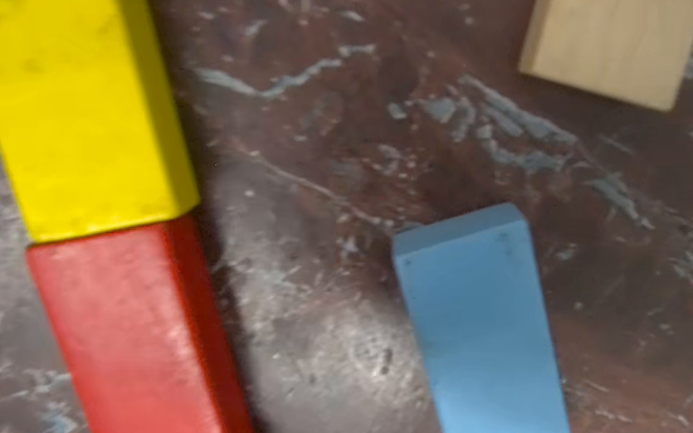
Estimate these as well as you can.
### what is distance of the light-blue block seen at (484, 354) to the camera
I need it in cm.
I'd estimate 12.0 cm.

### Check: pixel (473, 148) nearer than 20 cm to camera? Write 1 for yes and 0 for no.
1

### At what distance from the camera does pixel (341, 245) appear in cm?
Close to 13.2 cm.

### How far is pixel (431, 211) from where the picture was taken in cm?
12.8 cm, roughly.

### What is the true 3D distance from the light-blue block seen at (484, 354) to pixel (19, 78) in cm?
They're about 10.4 cm apart.

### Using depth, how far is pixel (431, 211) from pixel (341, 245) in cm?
Estimated: 2.2 cm.

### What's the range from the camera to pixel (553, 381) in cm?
12.0 cm from the camera.

